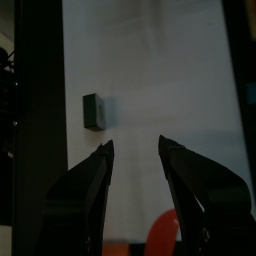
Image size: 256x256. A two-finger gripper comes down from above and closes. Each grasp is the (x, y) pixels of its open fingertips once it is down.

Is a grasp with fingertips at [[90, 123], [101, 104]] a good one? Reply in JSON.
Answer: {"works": false, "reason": "too_narrow"}

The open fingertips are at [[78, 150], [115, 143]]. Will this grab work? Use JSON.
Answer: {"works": false, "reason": "misses"}

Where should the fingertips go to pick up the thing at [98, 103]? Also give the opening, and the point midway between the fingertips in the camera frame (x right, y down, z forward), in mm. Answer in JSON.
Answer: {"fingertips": [[96, 85], [97, 147]], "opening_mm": 77, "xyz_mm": [-51, -15, 252]}

